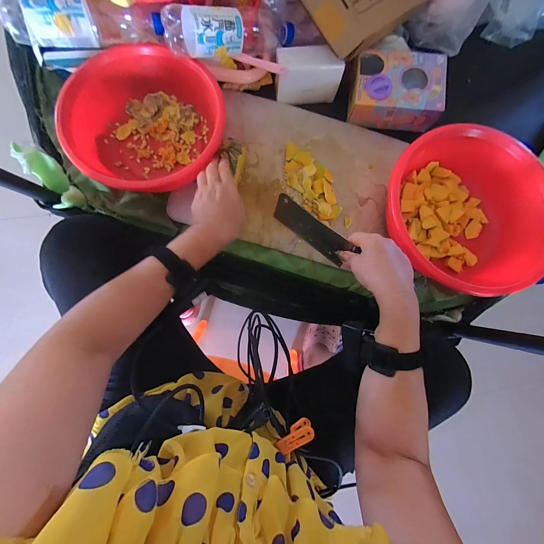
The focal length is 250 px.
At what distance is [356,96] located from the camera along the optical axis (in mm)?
511

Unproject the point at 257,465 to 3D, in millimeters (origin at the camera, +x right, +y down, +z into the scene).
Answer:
(-15, 203, 266)

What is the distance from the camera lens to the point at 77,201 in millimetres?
459

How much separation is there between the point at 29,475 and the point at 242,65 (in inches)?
26.73

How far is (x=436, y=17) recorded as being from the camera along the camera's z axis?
554 millimetres

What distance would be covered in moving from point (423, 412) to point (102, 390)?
37.4 cm

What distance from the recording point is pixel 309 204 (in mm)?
519

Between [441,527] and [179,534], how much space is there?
23.9cm

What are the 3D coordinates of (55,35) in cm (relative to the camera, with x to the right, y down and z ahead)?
(-35.6, -39.0, 41.6)

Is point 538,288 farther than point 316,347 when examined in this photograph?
Yes

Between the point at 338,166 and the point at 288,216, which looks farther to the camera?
the point at 338,166

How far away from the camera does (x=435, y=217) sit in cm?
49.9

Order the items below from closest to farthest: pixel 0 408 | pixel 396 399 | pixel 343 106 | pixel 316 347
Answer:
pixel 0 408 → pixel 396 399 → pixel 343 106 → pixel 316 347

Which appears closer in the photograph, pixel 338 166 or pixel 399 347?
pixel 399 347

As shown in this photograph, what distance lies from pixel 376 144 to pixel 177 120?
432 millimetres

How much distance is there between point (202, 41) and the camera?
0.41 metres

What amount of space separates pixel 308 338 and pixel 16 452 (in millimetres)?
681

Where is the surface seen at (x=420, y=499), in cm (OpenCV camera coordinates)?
(15.4, 23.6, 26.1)

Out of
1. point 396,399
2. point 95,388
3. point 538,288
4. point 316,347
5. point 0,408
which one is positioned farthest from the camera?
point 538,288

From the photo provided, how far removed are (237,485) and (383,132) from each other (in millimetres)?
700

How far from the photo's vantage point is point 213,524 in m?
0.20

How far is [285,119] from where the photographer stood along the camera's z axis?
1.792 feet

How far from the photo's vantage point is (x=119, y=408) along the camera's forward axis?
1.234 feet
